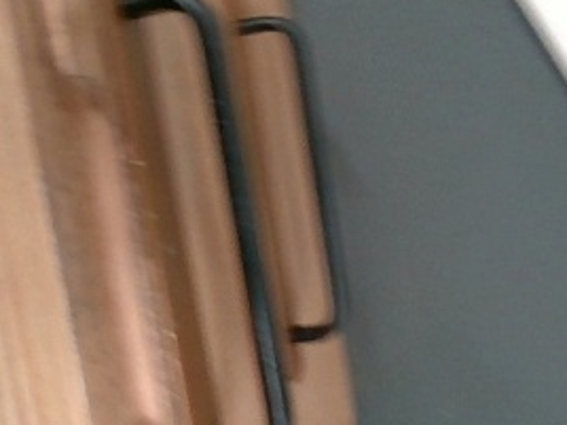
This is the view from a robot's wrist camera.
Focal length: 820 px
Which is more close to camera, the point at (149, 375) or the point at (337, 335)?
=> the point at (149, 375)
Which has more distance from the camera: the point at (248, 271) or the point at (72, 26)?
=> the point at (248, 271)
Find the depth of the point at (392, 242). Write numbers in words.
=> fifty-four centimetres
I want to know how far the point at (565, 136) is from the camera. Write numbers in words.
=> fifty centimetres
How far away from the viewer does the point at (483, 290) sit? Write numbers in words.
=> fifty-three centimetres
